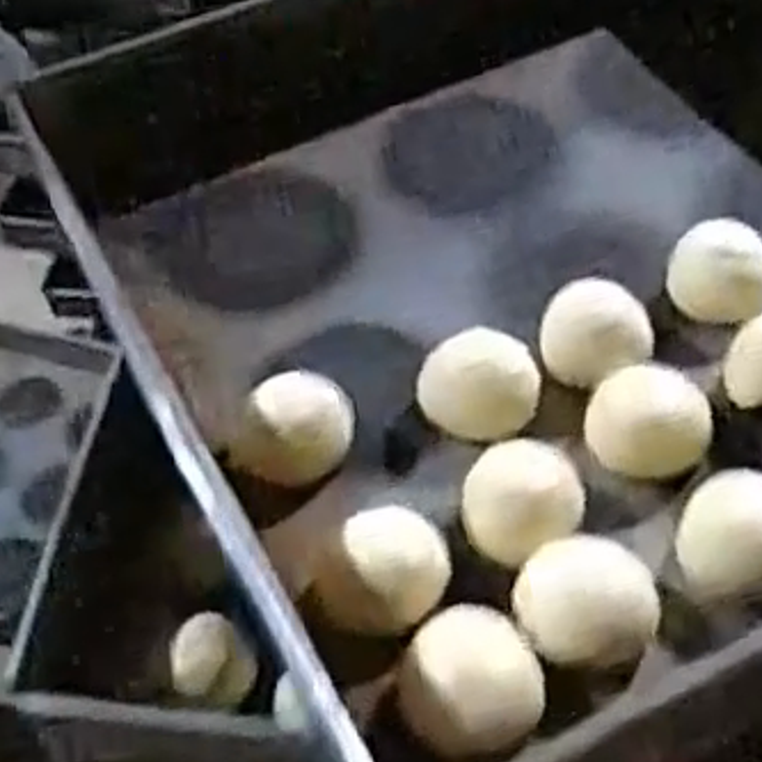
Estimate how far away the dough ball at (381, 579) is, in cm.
49.7
